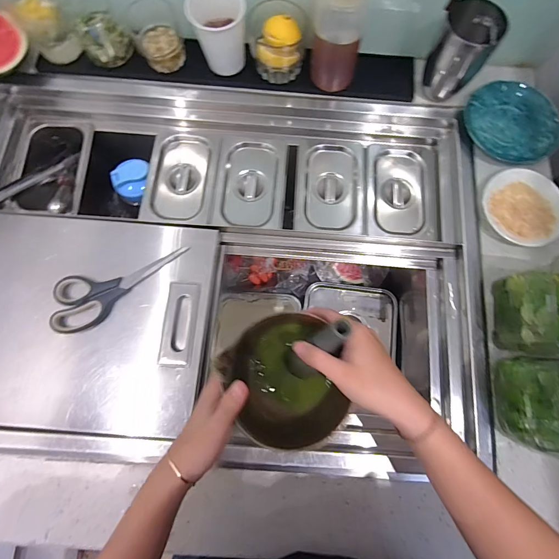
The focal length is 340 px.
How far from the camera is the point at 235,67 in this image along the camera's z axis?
0.504 m

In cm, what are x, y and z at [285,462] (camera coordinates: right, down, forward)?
(0.8, 21.6, 41.9)

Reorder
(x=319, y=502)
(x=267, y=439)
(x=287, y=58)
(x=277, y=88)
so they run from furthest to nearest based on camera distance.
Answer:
(x=277, y=88), (x=287, y=58), (x=319, y=502), (x=267, y=439)

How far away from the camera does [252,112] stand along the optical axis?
0.630 m

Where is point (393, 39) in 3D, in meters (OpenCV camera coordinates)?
(0.179, -0.375, 0.488)

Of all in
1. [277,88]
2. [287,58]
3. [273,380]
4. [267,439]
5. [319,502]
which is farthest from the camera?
[277,88]

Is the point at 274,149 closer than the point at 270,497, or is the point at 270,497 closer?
the point at 270,497

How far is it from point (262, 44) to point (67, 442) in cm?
58.1

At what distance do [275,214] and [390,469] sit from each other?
0.370 metres

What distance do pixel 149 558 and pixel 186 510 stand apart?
0.121m

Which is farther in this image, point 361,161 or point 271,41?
point 361,161

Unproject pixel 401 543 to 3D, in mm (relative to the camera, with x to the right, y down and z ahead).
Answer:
(141, 300, 402)

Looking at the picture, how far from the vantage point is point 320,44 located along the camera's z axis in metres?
0.440

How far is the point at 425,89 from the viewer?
1.618 feet

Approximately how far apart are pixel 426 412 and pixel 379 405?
38mm

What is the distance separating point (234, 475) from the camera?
1.376 ft

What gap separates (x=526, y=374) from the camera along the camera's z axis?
39.2 cm

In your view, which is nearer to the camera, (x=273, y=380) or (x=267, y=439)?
(x=267, y=439)

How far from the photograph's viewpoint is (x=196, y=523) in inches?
16.27

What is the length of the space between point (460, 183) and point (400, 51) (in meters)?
0.230

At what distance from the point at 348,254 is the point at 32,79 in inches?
22.71

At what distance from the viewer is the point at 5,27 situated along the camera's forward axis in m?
0.479

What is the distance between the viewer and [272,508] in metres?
0.411
